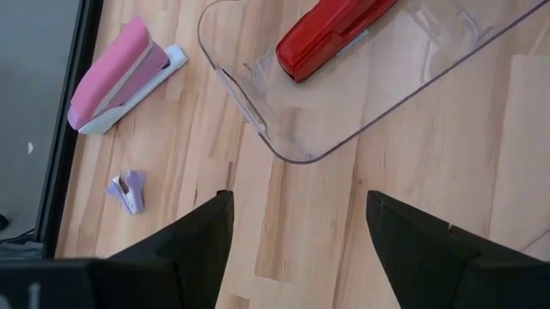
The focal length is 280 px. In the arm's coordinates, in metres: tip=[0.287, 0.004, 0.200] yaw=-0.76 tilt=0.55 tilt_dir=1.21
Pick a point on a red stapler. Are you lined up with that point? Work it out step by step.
Red stapler: at (339, 18)
Spot straight below the gripper: (330, 201)
Offset right in the image: about 0.017 m
Offset up in the image: about 0.177 m
Image right, in the arm's axes = (cos(yaw), sin(yaw)) = (cos(-0.76), sin(-0.76)) = (0.725, -0.689)
Image up, in the arm's axes = (-sin(yaw), cos(yaw)) = (0.689, 0.725)
Move = offset right * image right + offset up * image up = 0.017 * (0.725, -0.689) + 0.177 * (0.689, 0.725) = (0.134, 0.117) m
Goal = tip + move = (0.287, 0.004) + (0.134, 0.117) = (0.421, 0.121) m
Distance to move = sqrt(0.134^2 + 0.117^2) = 0.178 m
Lined up (within 0.02 m)? 0.178 >= 0.02, so no
